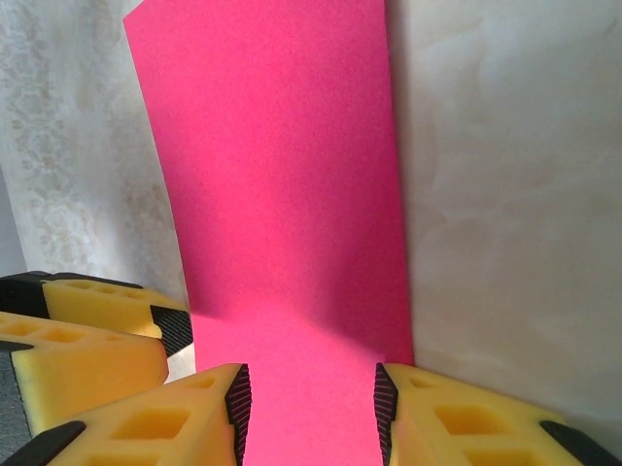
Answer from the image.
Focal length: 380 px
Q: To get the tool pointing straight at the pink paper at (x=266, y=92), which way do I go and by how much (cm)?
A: left: 1.2 cm / up: 6.3 cm
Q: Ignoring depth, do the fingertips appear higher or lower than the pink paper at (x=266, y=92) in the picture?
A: lower
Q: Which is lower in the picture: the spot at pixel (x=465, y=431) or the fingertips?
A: the spot at pixel (x=465, y=431)
